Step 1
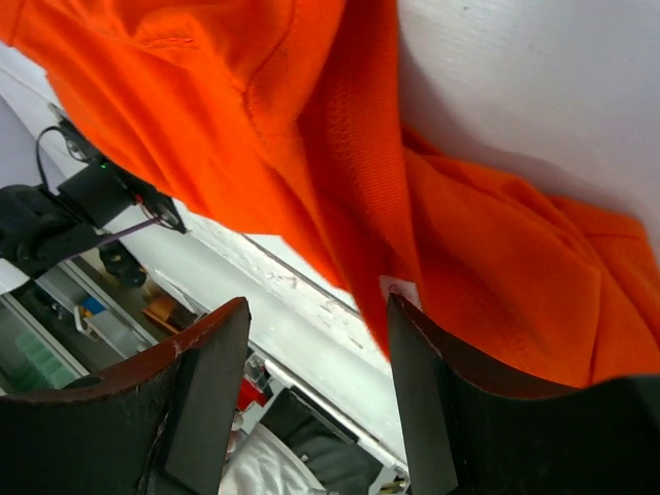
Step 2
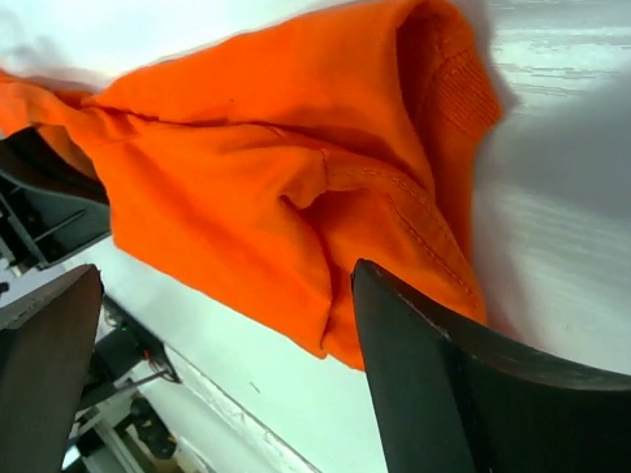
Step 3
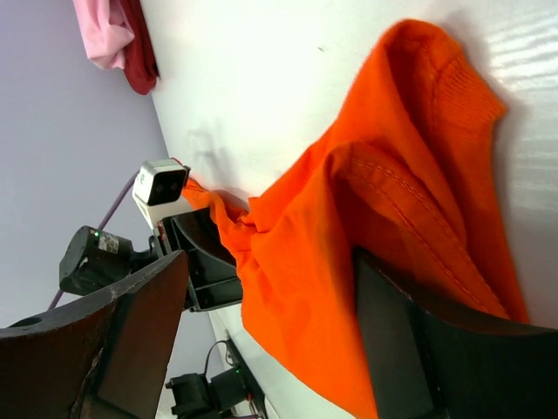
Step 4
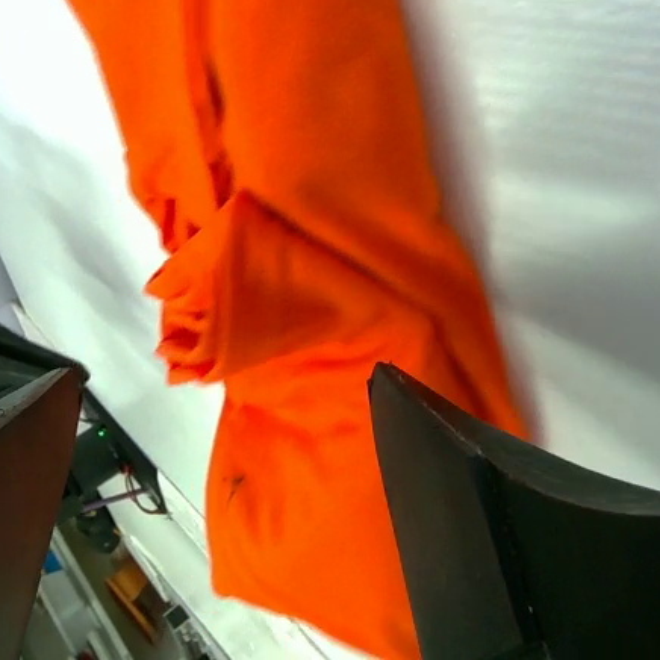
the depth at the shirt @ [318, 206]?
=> 15 cm
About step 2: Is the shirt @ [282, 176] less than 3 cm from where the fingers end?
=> nope
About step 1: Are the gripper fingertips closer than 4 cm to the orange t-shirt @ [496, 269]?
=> nope
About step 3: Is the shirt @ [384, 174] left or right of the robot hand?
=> right
